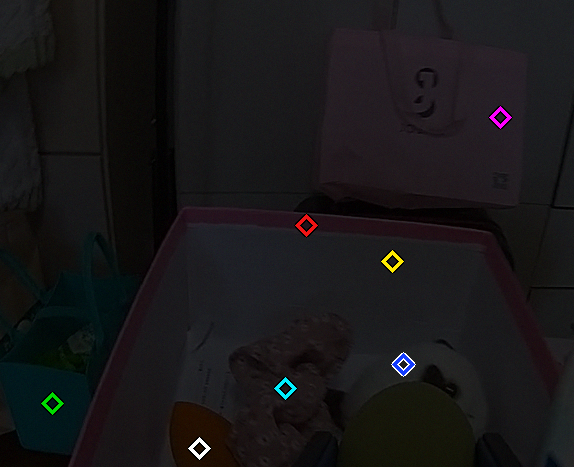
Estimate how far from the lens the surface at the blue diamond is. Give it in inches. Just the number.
12.4

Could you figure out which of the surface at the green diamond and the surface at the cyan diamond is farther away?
surface at the green diamond

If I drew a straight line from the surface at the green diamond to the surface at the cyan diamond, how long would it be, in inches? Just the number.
27.7

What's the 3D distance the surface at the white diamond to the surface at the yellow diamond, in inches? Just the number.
6.9

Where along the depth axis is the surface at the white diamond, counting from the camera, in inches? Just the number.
11.8

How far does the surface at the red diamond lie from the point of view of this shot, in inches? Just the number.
15.4

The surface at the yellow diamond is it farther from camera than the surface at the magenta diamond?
No.

